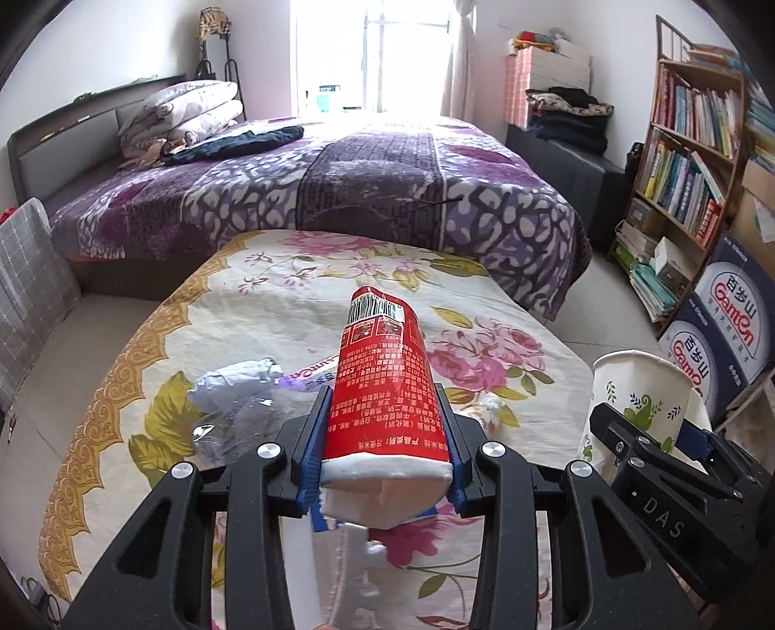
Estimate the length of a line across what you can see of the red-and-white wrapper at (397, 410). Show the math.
True size ~ 3.6 cm
Edges: (332, 401), (440, 417)
Apparent size = sqrt((440 - 332)**2 + (417 - 401)**2) = 109 px
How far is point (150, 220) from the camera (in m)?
0.529
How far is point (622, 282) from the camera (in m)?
0.913
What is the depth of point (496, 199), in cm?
46.6
